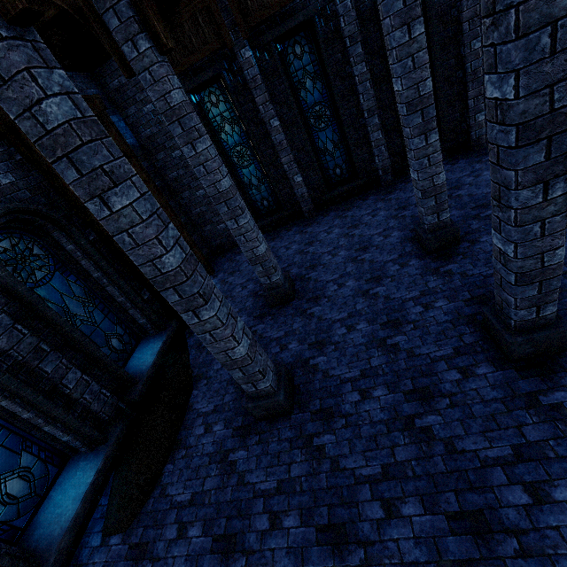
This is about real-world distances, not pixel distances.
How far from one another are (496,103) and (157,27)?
5013 mm

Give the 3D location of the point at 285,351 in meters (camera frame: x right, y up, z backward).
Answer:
(0.05, -1.45, -6.05)

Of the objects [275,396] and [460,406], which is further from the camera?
[275,396]

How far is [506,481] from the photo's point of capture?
3092 mm

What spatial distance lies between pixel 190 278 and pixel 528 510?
4.34 m

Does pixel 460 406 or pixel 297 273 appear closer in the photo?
pixel 460 406

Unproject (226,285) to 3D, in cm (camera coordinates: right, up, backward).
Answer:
(-195, -8, -966)

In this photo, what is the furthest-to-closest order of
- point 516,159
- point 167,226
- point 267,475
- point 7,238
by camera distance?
point 7,238 → point 267,475 → point 167,226 → point 516,159

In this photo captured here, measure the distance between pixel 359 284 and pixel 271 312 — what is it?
7.60 feet

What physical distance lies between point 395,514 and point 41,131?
5.36m

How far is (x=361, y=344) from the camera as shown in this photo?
534 cm

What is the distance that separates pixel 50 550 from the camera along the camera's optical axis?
408cm

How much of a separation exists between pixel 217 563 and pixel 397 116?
37.8 ft

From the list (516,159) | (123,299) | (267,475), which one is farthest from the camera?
(123,299)

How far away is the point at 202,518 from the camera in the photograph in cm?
414

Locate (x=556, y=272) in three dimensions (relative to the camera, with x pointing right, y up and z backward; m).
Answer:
(3.08, 0.12, -3.19)

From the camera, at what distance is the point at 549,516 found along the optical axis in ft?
9.10

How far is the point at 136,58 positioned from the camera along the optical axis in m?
4.63

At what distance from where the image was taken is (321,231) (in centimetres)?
977

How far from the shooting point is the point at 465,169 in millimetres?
8828

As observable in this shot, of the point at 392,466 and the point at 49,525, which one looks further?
the point at 49,525

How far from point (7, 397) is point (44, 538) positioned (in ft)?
7.13

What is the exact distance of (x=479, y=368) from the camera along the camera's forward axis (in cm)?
411
